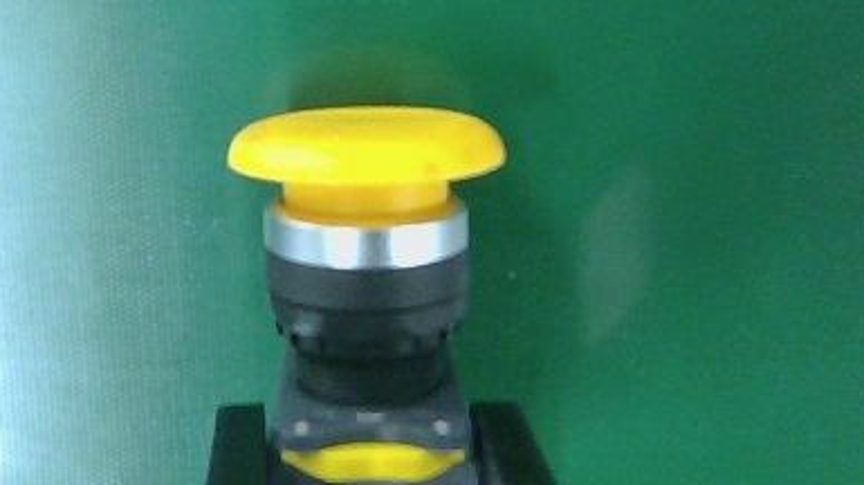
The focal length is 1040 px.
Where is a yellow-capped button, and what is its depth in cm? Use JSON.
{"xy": [366, 162], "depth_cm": 14.2}
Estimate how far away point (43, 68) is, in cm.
17.5
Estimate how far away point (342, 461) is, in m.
0.14
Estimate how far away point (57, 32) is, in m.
0.17
